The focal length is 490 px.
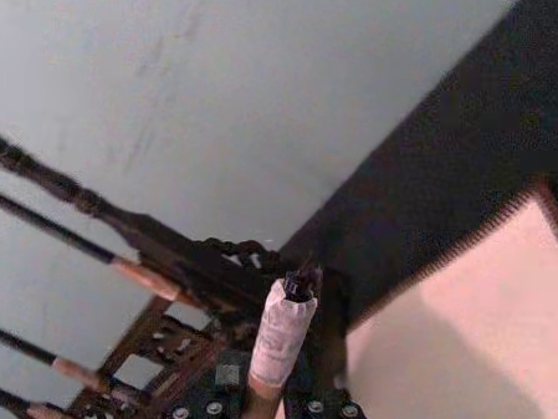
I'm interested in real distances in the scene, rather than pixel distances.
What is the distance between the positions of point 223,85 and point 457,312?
0.785 ft

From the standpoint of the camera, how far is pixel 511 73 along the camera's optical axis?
0.275 m

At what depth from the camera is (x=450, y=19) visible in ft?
1.061

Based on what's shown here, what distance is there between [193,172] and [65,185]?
7.77 inches

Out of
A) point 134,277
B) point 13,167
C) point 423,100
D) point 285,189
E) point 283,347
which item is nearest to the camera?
point 283,347

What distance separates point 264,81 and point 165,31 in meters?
0.080

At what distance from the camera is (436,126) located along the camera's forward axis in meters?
0.317

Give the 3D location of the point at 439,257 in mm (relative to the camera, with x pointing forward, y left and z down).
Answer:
(249, -79, 24)

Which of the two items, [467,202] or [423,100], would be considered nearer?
[467,202]

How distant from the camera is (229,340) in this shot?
0.781 feet

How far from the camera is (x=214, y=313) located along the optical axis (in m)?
0.240

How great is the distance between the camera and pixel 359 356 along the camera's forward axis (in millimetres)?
261

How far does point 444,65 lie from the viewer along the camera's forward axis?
342 mm

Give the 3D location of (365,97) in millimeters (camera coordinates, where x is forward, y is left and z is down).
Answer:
(365, -63, -82)

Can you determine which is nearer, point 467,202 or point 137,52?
point 467,202

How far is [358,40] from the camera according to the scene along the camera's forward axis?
1.114 ft

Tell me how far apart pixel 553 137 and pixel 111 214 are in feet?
0.678

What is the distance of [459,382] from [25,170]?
0.211 meters

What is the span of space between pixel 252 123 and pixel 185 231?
5.51 inches

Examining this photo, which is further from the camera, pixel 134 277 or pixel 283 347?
pixel 134 277

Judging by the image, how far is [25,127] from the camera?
41.1cm

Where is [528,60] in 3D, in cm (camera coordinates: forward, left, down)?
(26.8, -13.1, -7.9)

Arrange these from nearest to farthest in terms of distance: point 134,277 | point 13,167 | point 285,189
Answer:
point 13,167 < point 134,277 < point 285,189
